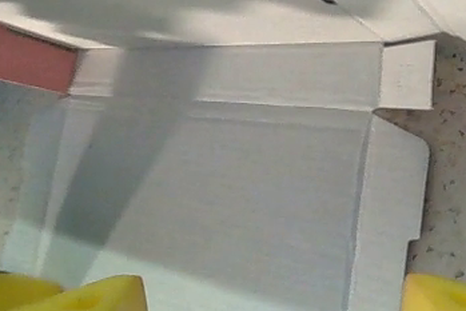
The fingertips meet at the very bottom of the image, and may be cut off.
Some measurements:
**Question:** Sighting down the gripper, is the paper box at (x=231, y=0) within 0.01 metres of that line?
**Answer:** no

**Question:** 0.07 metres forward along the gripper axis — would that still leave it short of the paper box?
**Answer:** yes

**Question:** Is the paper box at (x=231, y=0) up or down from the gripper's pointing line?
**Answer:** up

